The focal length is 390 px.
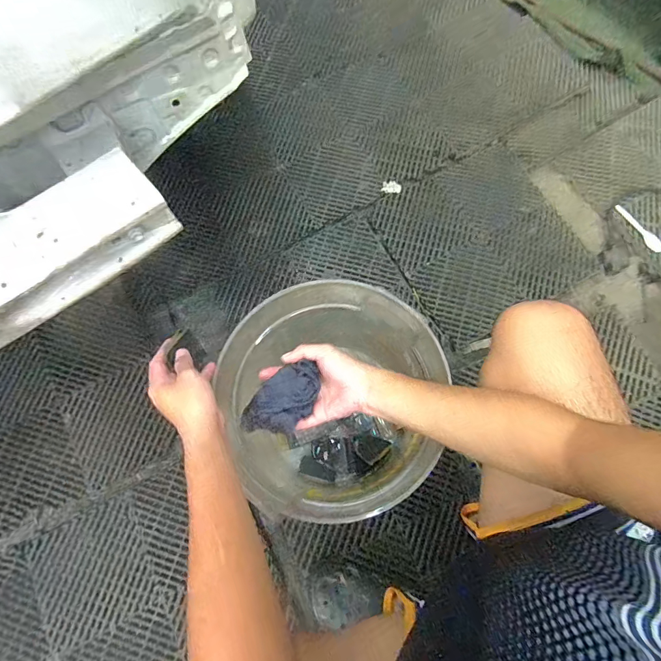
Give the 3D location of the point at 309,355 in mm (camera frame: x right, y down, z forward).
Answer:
(-28, 34, 528)

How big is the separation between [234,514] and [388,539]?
1.398 feet

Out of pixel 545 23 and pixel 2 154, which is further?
pixel 545 23

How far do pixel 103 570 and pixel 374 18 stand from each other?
145.2 cm

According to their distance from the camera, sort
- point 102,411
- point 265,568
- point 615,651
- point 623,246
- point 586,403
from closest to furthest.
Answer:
point 615,651 < point 265,568 < point 586,403 < point 102,411 < point 623,246

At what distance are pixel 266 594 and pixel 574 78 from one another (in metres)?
1.29

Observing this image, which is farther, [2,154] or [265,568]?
[2,154]

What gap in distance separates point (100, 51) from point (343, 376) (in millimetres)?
401

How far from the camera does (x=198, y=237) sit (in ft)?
2.97

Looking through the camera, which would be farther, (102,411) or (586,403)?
(102,411)

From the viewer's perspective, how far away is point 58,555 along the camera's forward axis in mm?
723

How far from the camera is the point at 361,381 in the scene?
19.79 inches

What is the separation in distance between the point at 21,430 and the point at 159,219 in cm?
63.5

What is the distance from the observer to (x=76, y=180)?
403 millimetres

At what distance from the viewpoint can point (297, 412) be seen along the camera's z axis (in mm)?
511

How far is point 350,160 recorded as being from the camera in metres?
0.96

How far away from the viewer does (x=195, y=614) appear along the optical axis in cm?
32.0

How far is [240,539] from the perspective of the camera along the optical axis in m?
0.37

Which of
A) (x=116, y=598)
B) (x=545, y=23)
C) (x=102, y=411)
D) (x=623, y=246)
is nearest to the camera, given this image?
(x=116, y=598)

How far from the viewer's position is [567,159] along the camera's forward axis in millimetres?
938

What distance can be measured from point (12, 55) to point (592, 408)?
1.966ft

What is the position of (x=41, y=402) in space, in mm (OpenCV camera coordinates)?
(-590, 146, 800)

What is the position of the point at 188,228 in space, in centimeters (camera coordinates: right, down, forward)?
(-32.7, -23.7, 90.2)
